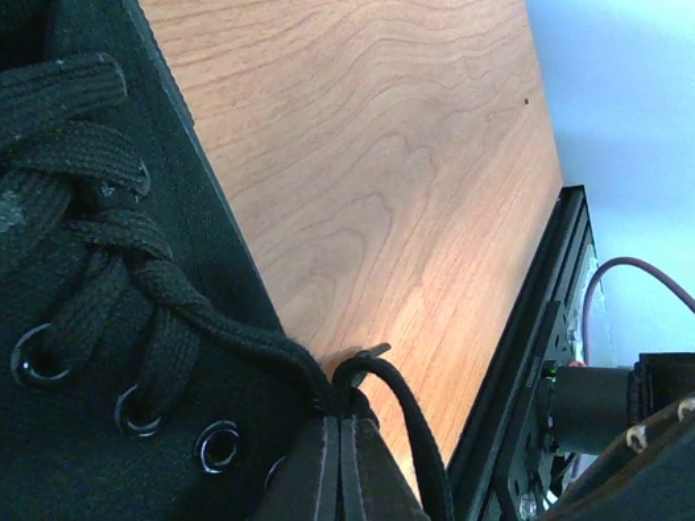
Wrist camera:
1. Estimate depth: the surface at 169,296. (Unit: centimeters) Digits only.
8.2
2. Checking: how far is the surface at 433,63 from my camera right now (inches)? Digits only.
11.7
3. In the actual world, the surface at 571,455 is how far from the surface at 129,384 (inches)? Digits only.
14.7
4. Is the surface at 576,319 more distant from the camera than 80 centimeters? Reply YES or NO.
NO
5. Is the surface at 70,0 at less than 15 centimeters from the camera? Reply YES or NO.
YES
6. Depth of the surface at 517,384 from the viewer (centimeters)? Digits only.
34.7
